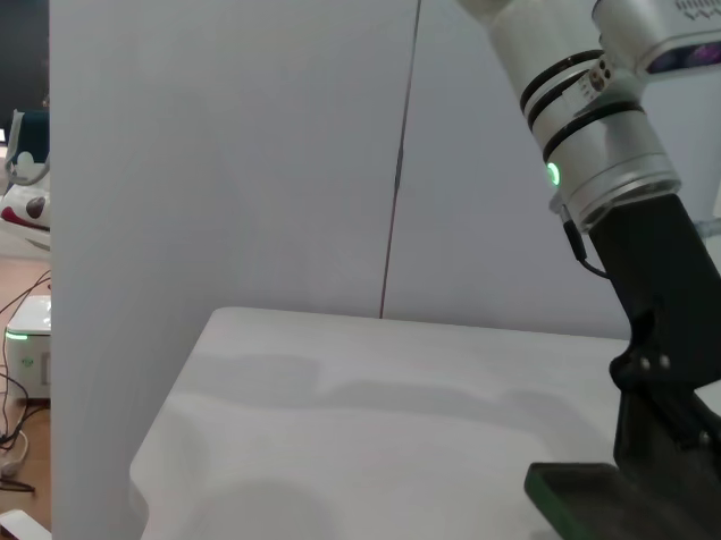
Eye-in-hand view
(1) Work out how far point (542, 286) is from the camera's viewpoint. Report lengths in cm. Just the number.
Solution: 80.5
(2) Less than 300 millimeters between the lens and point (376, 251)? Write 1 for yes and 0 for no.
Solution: 0
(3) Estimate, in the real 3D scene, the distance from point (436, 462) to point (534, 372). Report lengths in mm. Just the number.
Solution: 223
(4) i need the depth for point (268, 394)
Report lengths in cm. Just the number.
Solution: 56.4
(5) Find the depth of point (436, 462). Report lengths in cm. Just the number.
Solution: 48.6
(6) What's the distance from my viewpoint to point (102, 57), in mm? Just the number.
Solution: 718
